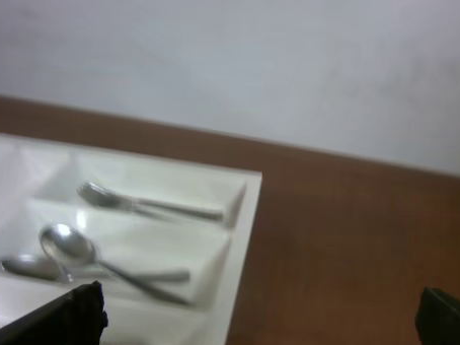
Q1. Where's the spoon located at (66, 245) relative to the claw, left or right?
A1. left

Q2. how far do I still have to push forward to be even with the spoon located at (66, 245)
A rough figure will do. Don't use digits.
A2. two hundred thirty-seven millimetres

